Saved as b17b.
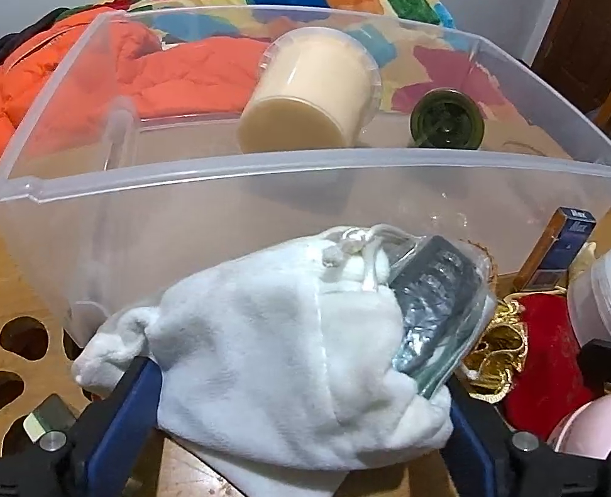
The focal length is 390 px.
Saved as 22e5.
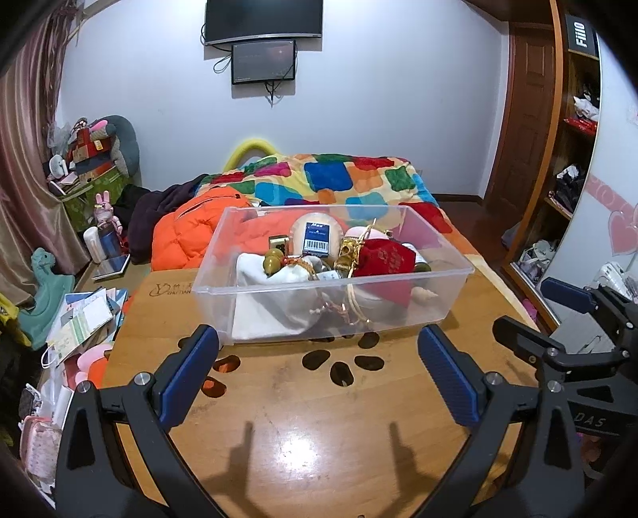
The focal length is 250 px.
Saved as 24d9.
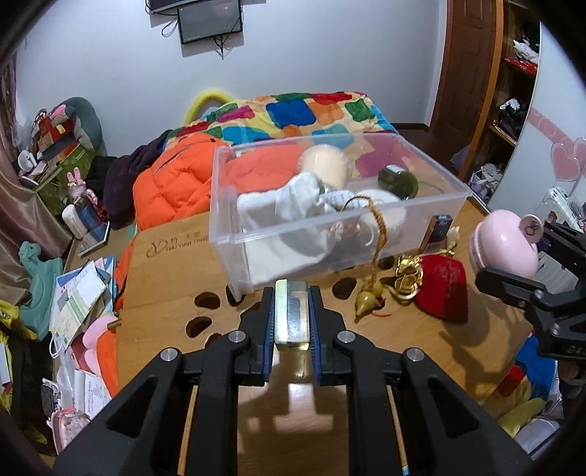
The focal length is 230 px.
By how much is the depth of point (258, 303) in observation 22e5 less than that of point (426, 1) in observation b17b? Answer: 17.7 inches
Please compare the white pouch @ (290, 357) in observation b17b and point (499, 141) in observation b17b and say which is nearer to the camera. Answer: the white pouch @ (290, 357) in observation b17b
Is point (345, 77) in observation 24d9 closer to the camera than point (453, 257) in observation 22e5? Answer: no
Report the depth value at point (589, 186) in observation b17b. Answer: approx. 5.1 inches
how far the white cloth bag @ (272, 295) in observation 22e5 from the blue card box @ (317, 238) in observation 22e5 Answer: approx. 3.8 inches
